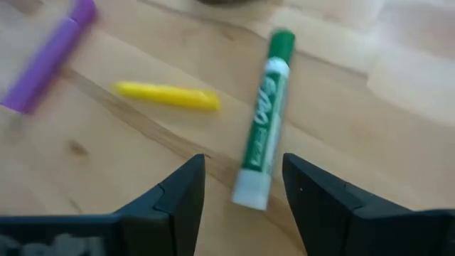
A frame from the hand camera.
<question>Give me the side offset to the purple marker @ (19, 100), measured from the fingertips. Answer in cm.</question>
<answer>17.5 left</answer>
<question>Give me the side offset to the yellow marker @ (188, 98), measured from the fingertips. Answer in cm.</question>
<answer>3.6 left</answer>
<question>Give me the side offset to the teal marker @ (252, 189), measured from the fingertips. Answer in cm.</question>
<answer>0.3 right</answer>
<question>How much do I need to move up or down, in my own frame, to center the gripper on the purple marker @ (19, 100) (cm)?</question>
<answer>1.1 up</answer>
